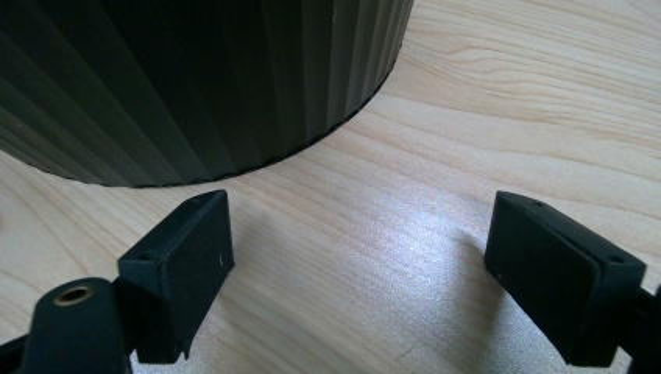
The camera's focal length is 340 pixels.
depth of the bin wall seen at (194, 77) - 7.3 cm
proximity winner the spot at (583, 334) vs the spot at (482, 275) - The spot at (583, 334)
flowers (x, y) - No flowers in this image
